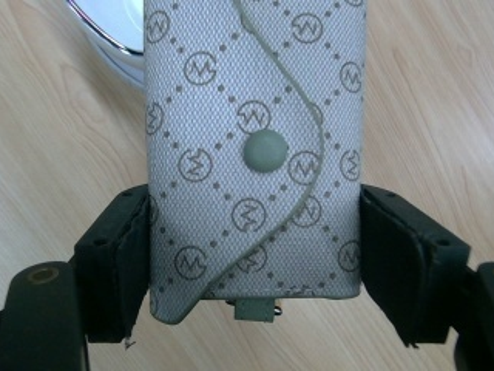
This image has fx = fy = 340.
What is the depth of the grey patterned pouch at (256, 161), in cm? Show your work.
Physical span ≈ 5.5 cm
Edge pixels: (148, 161), (360, 161)
Apparent span = 360 − 148 = 212 px
Depth = focal length × physical span ÷ apparent span = 340 × 5.5 ÷ 212 = 8.8 cm
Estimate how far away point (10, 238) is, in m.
0.22
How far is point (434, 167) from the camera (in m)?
0.28
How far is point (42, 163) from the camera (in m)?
0.23
